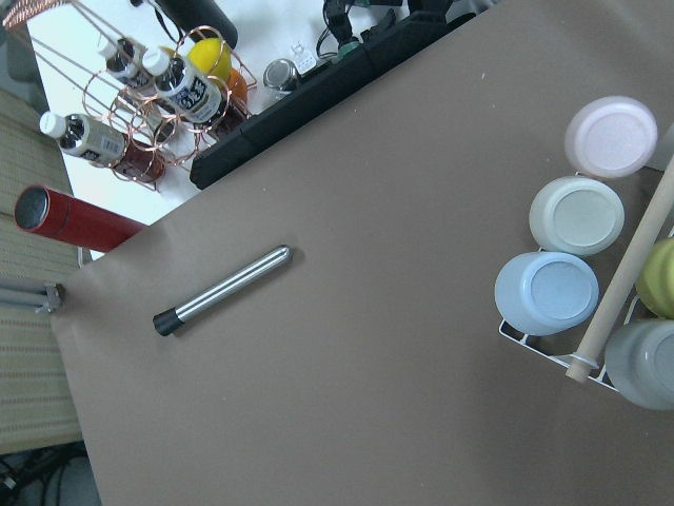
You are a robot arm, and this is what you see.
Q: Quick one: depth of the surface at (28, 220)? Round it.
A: 24 inches
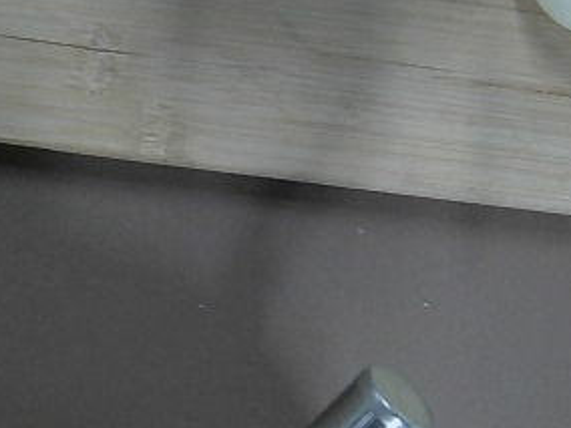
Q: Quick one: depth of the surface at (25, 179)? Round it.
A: 12 inches
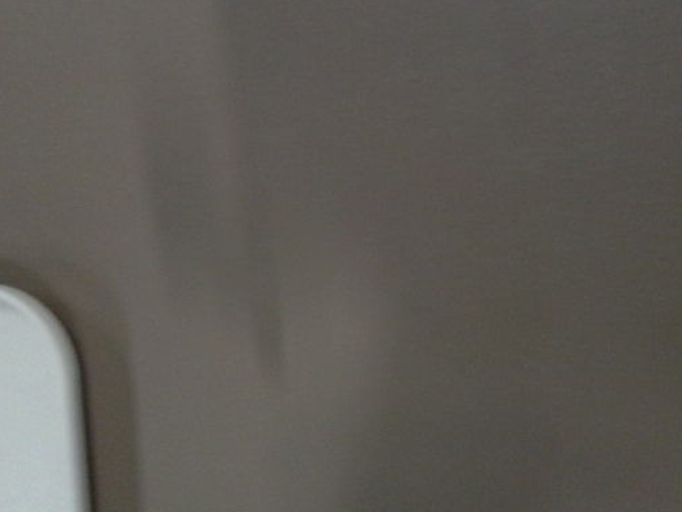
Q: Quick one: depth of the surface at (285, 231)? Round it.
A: 8 inches
